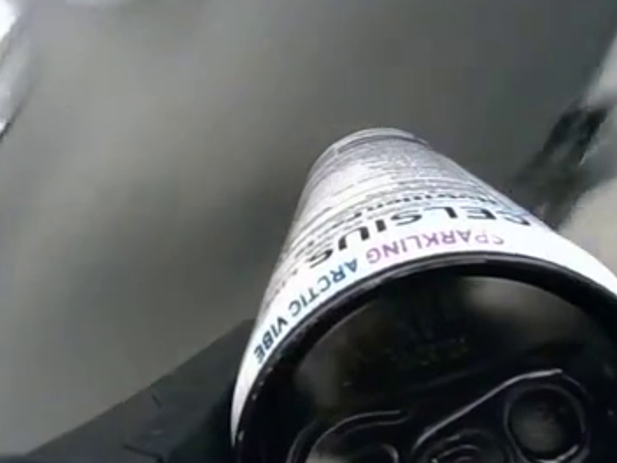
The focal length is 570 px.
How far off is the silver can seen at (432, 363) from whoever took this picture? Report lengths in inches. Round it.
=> Around 3 inches
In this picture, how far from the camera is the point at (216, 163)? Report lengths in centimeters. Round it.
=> Around 28 centimeters
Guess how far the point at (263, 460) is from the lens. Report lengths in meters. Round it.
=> Around 0.07 meters
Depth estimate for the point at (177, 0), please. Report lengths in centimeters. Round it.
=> Around 27 centimeters
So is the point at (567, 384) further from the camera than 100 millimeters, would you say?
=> No
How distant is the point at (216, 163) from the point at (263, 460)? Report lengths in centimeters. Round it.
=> Around 22 centimeters
